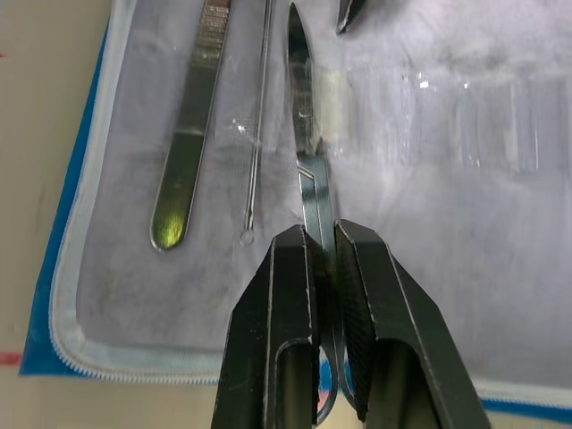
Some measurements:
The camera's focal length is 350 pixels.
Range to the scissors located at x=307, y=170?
about 11.4 cm
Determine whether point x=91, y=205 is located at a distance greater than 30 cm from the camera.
no
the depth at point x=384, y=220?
about 11.9 cm
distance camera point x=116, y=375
about 10.3 cm
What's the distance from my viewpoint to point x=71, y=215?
about 11.2 cm
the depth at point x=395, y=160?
about 12.4 cm
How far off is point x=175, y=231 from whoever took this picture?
about 11.0 cm
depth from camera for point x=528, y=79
about 13.5 cm
